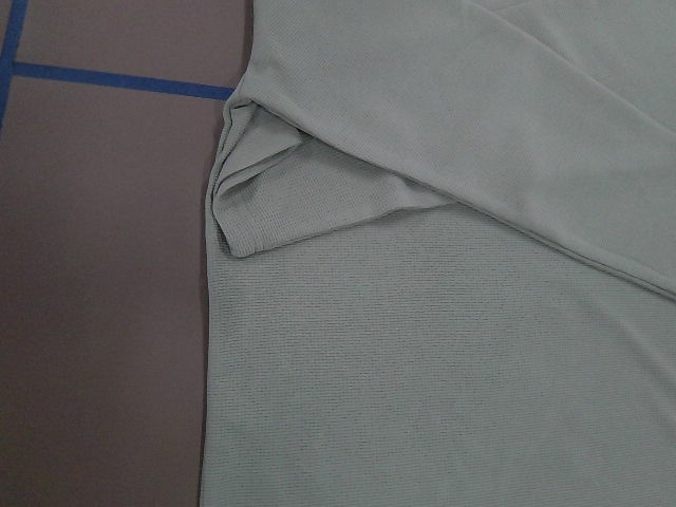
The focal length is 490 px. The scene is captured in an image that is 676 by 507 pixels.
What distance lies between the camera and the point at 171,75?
1.131 feet

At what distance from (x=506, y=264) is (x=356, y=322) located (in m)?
0.12

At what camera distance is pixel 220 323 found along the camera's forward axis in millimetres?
314

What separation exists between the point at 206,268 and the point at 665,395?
344mm

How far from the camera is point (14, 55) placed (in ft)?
1.08

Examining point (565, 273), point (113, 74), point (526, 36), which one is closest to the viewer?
point (113, 74)

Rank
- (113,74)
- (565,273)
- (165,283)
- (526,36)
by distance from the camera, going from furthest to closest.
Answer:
1. (526,36)
2. (565,273)
3. (113,74)
4. (165,283)

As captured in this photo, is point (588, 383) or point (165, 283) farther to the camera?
point (588, 383)

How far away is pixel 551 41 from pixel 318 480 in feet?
1.25

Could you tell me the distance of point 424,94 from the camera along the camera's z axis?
1.226 ft

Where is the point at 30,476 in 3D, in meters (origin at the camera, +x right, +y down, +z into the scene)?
(-0.178, 0.128, 0.282)

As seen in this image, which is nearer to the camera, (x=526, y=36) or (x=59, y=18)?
(x=59, y=18)

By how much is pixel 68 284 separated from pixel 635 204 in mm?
416

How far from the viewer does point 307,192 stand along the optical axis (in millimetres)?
345

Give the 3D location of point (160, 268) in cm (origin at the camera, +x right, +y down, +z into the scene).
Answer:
(-11.6, 0.8, 31.8)

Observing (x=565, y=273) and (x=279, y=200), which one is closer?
(x=279, y=200)

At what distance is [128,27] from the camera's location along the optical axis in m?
0.35

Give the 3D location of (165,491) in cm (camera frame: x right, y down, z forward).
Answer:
(-10.3, 14.1, 29.3)

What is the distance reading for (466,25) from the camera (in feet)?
1.29

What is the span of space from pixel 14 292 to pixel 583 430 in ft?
1.27

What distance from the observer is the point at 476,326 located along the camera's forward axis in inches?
13.54

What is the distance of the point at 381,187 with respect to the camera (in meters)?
0.35

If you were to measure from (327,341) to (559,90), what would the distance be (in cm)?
27.5
